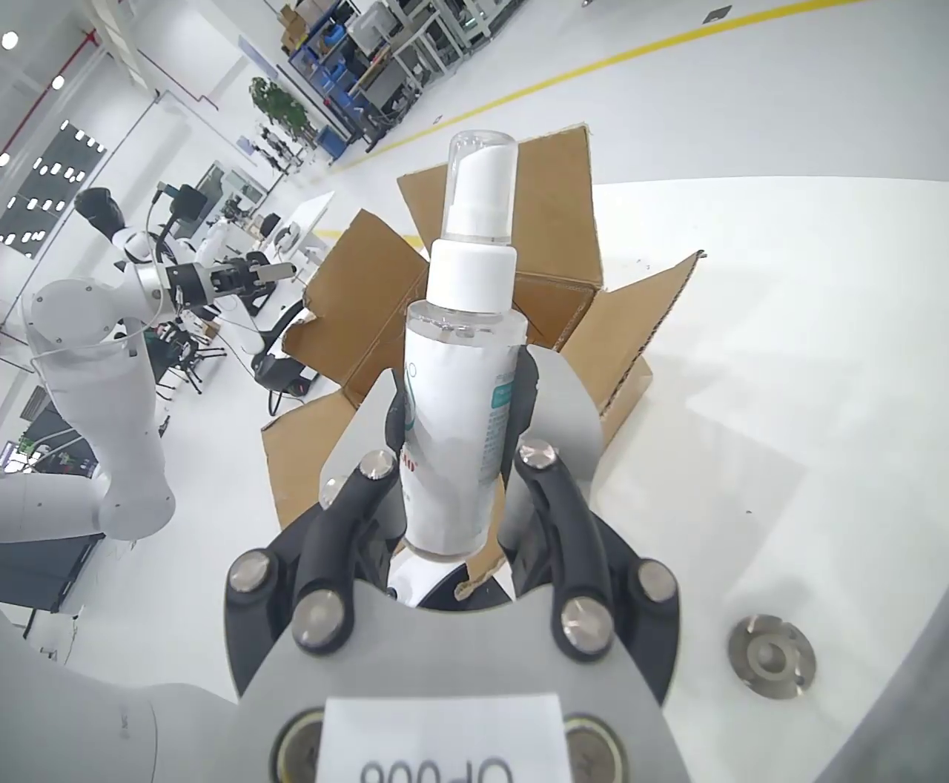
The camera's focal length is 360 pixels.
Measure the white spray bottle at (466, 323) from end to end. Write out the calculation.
Real size ≈ 14.0 cm
Edges: (433, 557), (494, 132)
Size in pixels = √((494 − 433)² + (557 − 132)²) = 429 px
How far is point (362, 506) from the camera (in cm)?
7.8
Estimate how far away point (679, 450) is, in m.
0.347
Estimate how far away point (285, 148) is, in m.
5.820
